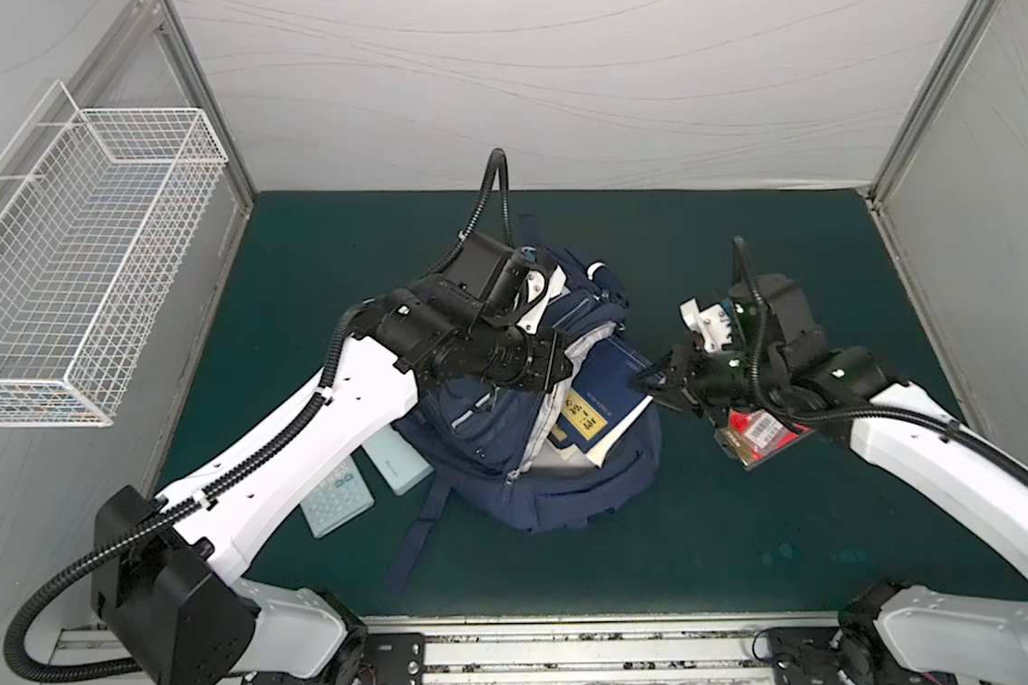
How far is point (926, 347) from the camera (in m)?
1.046
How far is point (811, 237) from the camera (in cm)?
120.1
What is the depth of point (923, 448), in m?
0.518
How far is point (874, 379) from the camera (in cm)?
58.0
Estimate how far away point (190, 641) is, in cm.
39.8
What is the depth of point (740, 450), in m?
0.923
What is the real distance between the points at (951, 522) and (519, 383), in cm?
37.9
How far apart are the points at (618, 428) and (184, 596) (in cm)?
46.7
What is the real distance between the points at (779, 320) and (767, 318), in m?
0.011
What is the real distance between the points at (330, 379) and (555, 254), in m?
0.627
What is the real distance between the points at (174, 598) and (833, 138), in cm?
115.7
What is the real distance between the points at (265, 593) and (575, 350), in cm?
37.5
